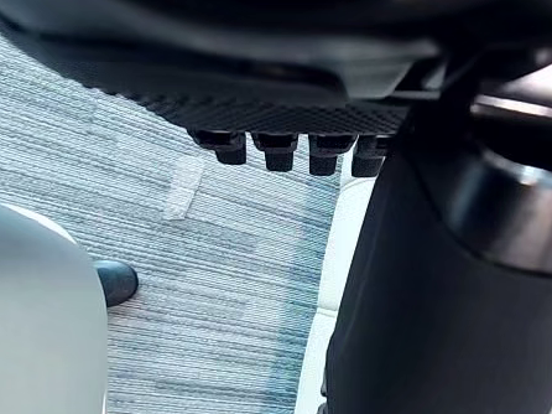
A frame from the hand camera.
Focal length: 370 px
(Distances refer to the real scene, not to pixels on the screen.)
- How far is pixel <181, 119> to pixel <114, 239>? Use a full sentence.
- The direct distance between pixel <181, 119> and pixel <114, 239> works out to 21.6 inches.
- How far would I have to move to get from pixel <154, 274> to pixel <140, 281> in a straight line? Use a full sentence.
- Measured point to point, pixel <154, 274> and pixel <140, 281> are 0.8 inches apart.
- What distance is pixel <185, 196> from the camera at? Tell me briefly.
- In camera coordinates, pixel <185, 196> has a depth of 24.2 inches.
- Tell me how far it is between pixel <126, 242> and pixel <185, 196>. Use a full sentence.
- The actual distance between pixel <126, 242> and pixel <185, 196> is close to 4.4 inches.
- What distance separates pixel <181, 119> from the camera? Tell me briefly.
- Pixel <181, 119> sits 3.1 inches from the camera.
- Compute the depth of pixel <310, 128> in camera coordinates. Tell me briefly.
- Along the camera's viewing axis, pixel <310, 128> is 2.9 inches out.
